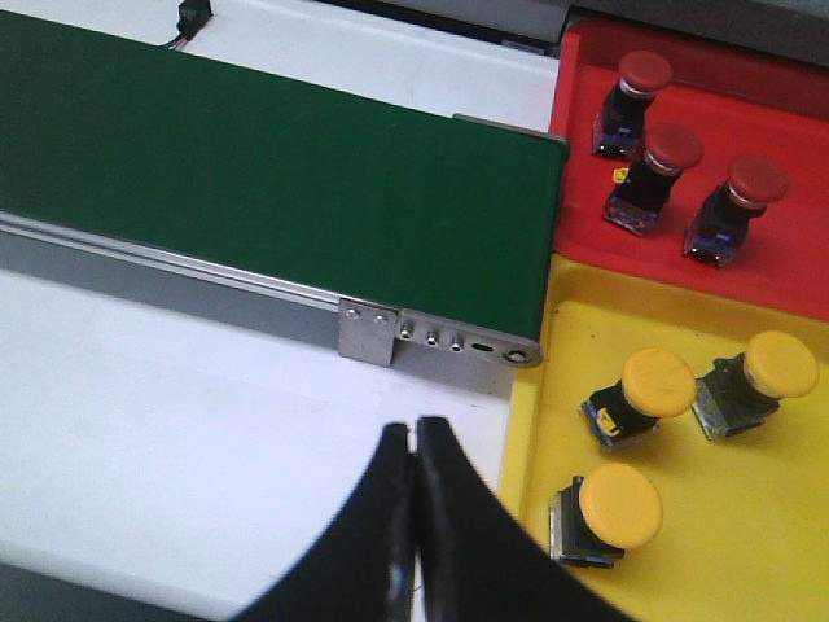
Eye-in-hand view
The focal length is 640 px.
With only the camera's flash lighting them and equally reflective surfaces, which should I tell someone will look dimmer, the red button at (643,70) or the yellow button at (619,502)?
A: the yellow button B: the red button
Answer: B
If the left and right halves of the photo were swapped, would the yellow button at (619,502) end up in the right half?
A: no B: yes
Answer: A
